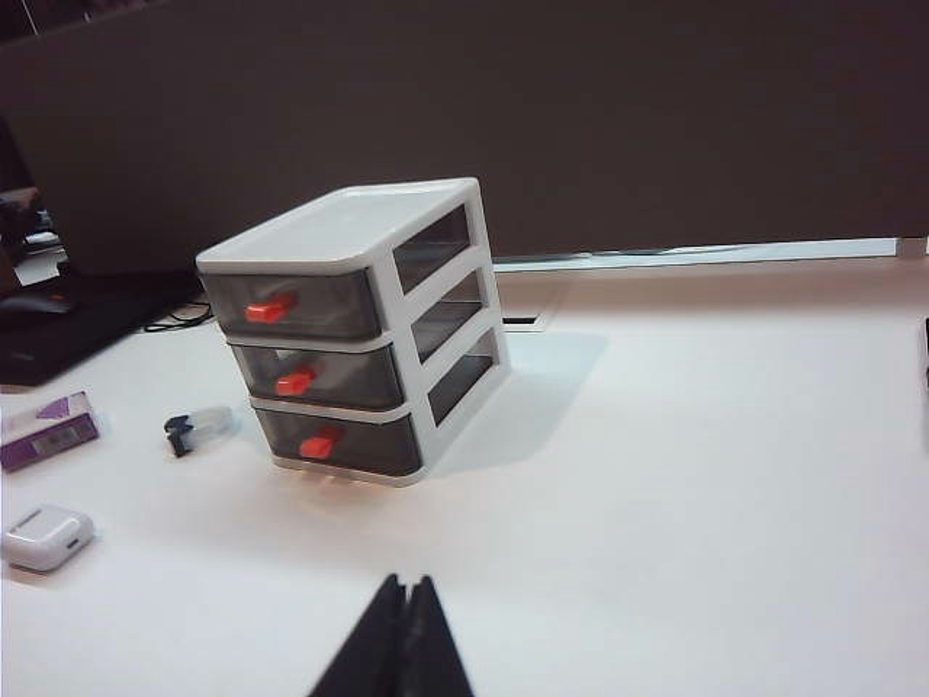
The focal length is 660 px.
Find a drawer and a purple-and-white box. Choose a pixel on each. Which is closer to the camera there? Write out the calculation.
Drawer: pixel (356, 381), depth ≈ 40.2 cm
Purple-and-white box: pixel (37, 434), depth ≈ 54.3 cm
Depths: 40.2 < 54.3
Closer to the camera: drawer
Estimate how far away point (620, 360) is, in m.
0.525
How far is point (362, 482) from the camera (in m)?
0.441
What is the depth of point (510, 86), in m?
0.637
